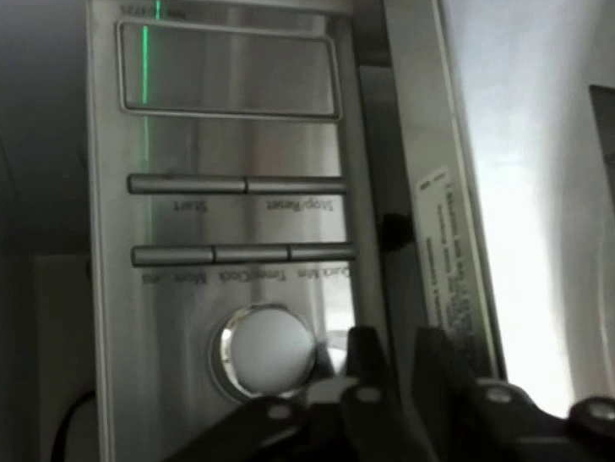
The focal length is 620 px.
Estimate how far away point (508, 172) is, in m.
0.17
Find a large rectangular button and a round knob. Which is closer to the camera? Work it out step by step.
Large rectangular button: pixel (262, 184), depth ≈ 18.9 cm
Round knob: pixel (265, 343), depth ≈ 16.9 cm
Depths: 16.9 < 18.9
Closer to the camera: round knob
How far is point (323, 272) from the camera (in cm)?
19.0
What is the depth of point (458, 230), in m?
0.17
